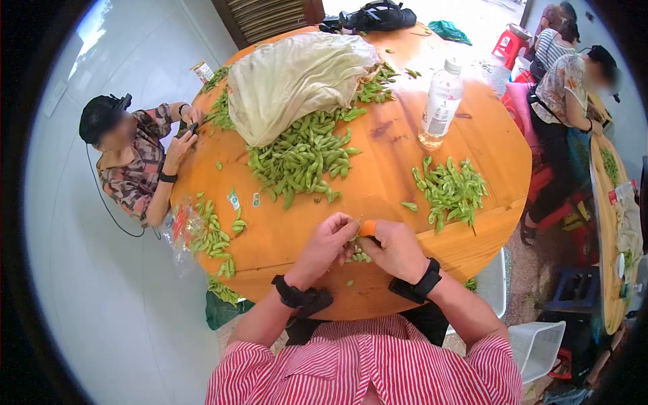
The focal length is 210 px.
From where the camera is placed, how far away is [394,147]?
1.445ft

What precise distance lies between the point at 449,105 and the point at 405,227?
0.742 ft

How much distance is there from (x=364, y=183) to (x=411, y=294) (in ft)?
0.769

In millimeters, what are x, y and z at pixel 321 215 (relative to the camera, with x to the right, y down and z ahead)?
(-37, 26, 413)

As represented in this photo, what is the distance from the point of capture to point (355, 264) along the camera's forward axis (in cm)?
37.2

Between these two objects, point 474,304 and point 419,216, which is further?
point 419,216

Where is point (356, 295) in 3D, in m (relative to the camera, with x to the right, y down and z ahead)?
(0.030, 0.171, 0.357)

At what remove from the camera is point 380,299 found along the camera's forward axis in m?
0.355

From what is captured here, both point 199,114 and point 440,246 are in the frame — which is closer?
point 440,246

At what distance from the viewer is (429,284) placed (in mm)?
268

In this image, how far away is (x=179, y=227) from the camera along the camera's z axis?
386 mm

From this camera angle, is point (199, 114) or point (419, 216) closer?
point (419, 216)

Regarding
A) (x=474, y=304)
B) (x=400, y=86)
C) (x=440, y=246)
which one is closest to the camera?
(x=474, y=304)

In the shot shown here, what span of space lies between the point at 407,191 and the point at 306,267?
24.7 cm

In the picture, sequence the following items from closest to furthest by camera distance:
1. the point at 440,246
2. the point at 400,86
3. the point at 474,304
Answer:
the point at 474,304, the point at 440,246, the point at 400,86

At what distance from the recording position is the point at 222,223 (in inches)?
17.16

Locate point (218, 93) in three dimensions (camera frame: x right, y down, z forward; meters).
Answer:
(-0.475, -0.427, 0.626)

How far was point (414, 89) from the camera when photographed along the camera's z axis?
48.9 cm

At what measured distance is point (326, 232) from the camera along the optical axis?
32.6 cm

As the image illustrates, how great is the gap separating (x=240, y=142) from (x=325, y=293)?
0.434 m

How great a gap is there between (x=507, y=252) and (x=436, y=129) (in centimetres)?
116.3

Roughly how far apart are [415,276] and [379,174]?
0.730ft

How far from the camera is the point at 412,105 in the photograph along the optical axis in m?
0.472
